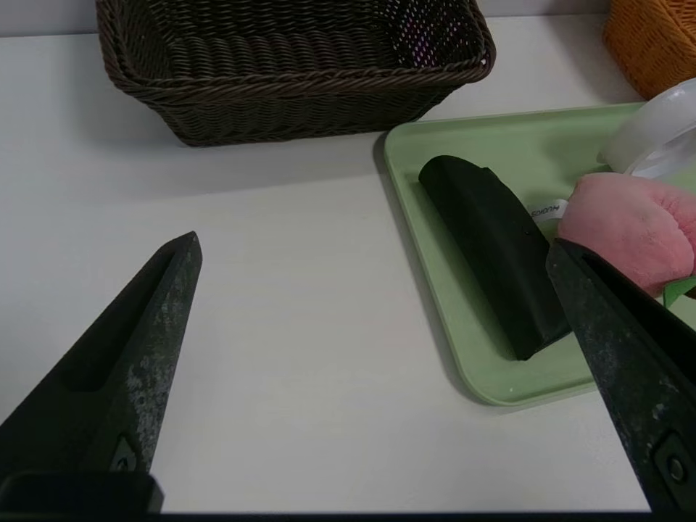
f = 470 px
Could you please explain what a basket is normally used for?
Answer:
A basket is normally used for holding, storing or carrying things.
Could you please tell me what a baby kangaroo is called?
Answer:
A joey
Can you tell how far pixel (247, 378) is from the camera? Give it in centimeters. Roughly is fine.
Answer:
roughly 33 cm
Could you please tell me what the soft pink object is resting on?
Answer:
A green tray
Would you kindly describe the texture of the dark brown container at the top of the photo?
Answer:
Woven, like wicker
